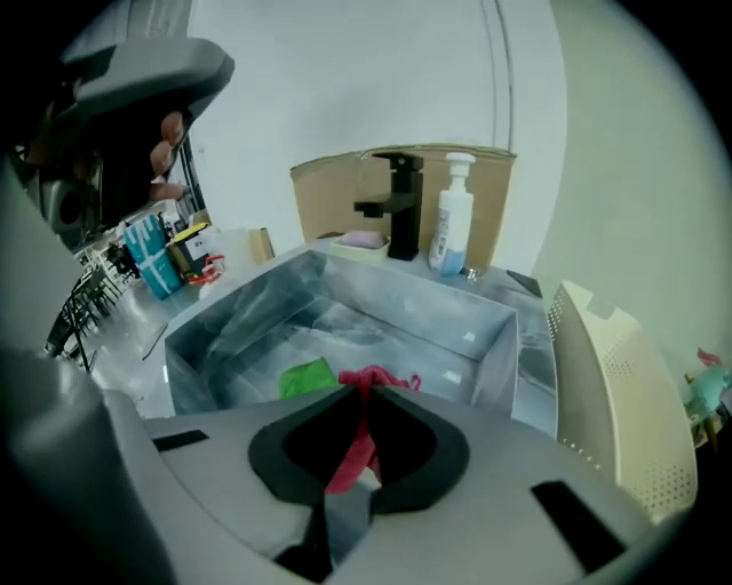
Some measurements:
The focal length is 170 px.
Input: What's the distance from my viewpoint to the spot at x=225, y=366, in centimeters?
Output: ~27.2 cm
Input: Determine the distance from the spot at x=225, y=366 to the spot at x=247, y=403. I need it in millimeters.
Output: ~106 mm
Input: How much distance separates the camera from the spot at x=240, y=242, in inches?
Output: ~32.9 in
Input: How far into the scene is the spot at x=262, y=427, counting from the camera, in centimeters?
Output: ~5.0 cm
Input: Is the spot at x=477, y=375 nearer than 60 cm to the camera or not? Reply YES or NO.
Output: YES
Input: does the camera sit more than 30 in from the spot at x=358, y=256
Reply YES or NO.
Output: NO
